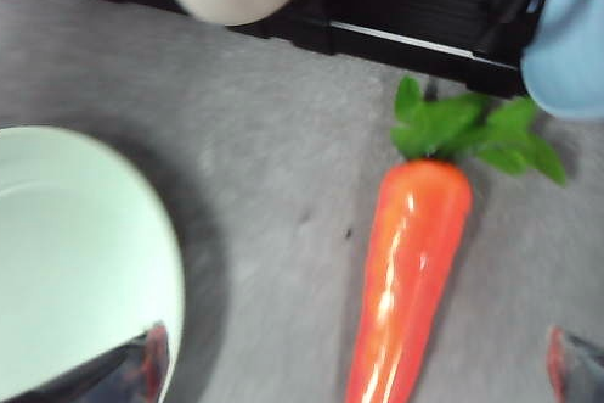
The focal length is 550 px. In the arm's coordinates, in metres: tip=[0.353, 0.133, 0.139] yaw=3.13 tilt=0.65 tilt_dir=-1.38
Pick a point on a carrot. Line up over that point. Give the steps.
Carrot: at (400, 300)
Where the gripper would land: (393, 360)
Error right in the picture: about 0.004 m
Error up in the picture: about 0.025 m
Picture right, in the arm's axes = (cos(yaw), sin(yaw)) = (cos(3.13), sin(3.13)) = (-1.000, 0.012)
Picture up, in the arm's axes = (-sin(yaw), cos(yaw)) = (-0.012, -1.000)
Move = error right * picture right + error up * picture up = 0.004 * (-1.000, 0.012) + 0.025 * (-0.012, -1.000) = (-0.004, -0.025) m
New position = tip + move = (0.353, 0.133) + (-0.004, -0.025) = (0.349, 0.108) m
Distance to move = sqrt((-0.004)^2 + (-0.025)^2) = 0.025 m
Already lined up (within 0.02 m)? 0.025 >= 0.02, so no
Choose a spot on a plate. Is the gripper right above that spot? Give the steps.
Plate: at (48, 262)
Where the gripper would land: (393, 360)
Error right in the picture: about -0.186 m
Error up in the picture: about 0.051 m
Picture right, in the arm's axes = (cos(yaw), sin(yaw)) = (cos(3.13), sin(3.13)) = (-1.000, 0.012)
Picture up, in the arm's axes = (-sin(yaw), cos(yaw)) = (-0.012, -1.000)
Move = error right * picture right + error up * picture up = -0.186 * (-1.000, 0.012) + 0.051 * (-0.012, -1.000) = (0.185, -0.053) m
New position = tip + move = (0.353, 0.133) + (0.185, -0.053) = (0.538, 0.080) m
Distance to move = sqrt(0.185^2 + (-0.053)^2) = 0.192 m
Lined up (within 0.02 m)? 0.192 >= 0.02, so no
